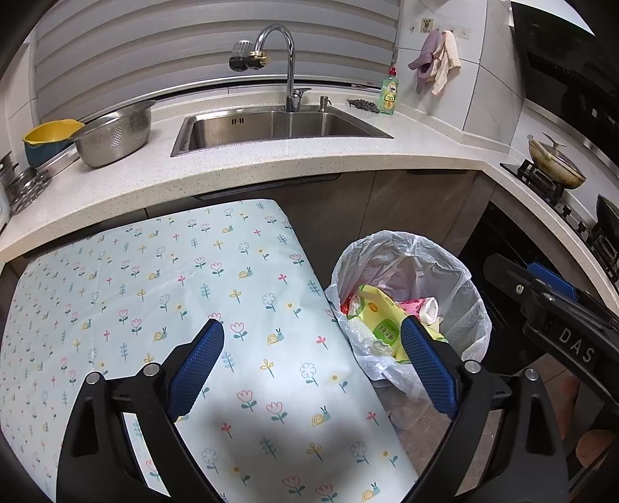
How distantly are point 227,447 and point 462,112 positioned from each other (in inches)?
43.05

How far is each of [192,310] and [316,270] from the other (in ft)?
1.556

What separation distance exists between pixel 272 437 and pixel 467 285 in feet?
1.133

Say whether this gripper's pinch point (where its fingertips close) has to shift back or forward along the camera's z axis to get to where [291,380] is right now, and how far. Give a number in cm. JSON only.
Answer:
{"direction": "forward", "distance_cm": 7.8}

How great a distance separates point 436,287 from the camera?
38.6cm

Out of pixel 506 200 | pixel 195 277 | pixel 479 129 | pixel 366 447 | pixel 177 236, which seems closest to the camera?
pixel 366 447

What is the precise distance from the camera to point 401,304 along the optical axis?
409 mm

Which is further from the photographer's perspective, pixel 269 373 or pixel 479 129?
pixel 479 129

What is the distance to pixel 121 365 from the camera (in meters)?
0.186

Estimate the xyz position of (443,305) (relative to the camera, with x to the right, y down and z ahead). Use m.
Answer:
(0.236, 0.097, 0.369)

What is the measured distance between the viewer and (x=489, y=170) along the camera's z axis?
24.97 inches

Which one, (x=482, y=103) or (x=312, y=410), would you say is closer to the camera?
(x=312, y=410)

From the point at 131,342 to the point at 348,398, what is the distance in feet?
0.828

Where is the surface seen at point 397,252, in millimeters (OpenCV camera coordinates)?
(147, 1, 387)

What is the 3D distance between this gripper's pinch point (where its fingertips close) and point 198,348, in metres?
0.065

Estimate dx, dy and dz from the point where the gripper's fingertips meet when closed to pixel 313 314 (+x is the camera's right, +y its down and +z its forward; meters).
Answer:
(0.004, 0.037, 0.134)

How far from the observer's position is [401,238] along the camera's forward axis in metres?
0.371

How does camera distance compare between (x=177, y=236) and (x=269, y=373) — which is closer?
(x=269, y=373)

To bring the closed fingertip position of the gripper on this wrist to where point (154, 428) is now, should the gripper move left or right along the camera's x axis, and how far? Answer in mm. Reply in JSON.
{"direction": "left", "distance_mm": 44}

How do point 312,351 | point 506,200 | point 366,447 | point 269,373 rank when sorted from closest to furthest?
point 366,447, point 269,373, point 312,351, point 506,200

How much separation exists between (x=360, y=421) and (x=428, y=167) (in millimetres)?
606

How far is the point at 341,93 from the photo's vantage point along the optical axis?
870 millimetres

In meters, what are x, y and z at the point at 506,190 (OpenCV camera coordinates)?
(0.675, -0.211, 0.592)

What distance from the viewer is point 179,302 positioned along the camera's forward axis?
25.8cm

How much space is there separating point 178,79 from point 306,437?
1053 millimetres

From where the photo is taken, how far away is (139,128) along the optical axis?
41.9 cm

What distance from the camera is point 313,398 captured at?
7.73 inches
